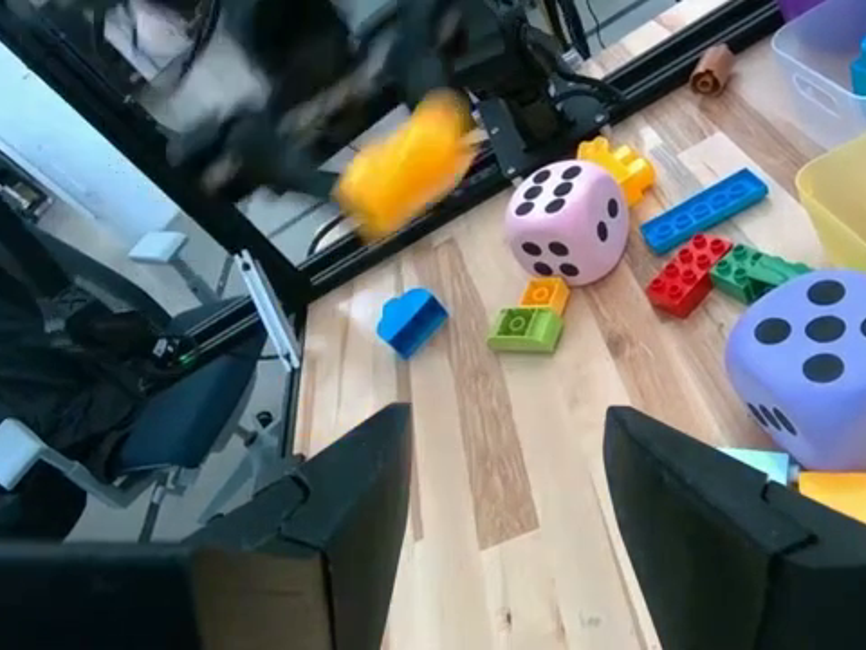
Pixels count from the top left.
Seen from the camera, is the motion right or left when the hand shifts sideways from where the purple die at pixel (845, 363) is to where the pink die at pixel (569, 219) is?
left
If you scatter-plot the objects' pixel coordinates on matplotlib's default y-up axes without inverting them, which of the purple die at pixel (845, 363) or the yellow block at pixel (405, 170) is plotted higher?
the purple die
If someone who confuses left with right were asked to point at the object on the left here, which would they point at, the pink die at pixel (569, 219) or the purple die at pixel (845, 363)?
the purple die
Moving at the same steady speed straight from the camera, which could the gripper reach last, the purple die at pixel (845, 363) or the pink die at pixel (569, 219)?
the pink die
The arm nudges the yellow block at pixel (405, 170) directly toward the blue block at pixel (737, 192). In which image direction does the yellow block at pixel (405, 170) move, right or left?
right
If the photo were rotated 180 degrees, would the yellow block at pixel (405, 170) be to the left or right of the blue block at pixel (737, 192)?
right
